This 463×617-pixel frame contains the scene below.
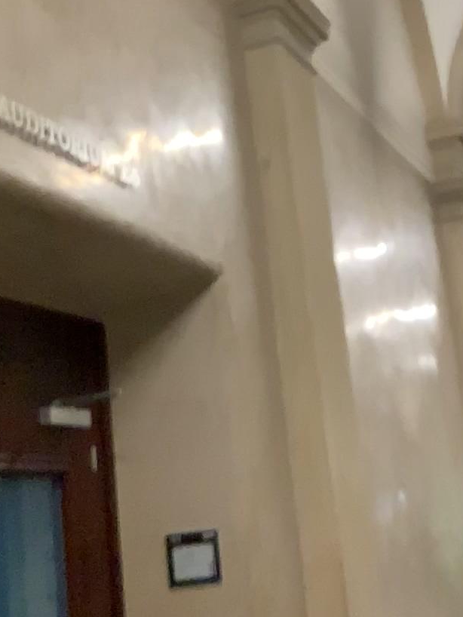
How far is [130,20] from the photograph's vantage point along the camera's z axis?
4.73 meters

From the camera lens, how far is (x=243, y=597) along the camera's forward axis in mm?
4849

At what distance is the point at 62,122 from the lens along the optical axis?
3.98 metres

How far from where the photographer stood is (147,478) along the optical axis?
4916 mm

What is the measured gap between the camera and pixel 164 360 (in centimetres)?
500

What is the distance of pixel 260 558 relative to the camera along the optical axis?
4912 millimetres

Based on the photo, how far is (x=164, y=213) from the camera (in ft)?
15.3
